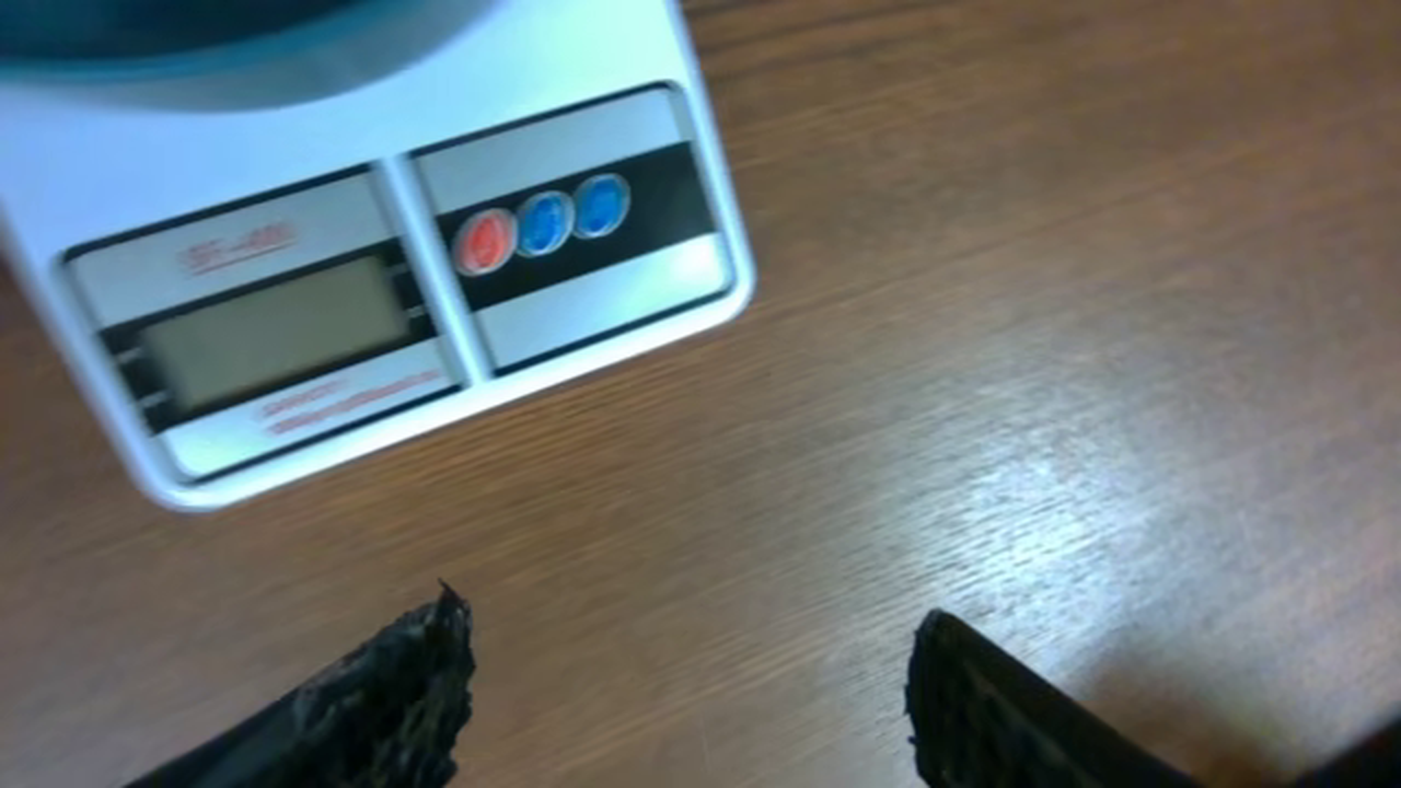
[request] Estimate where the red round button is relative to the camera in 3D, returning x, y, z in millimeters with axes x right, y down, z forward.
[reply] [-52, -35, 171]
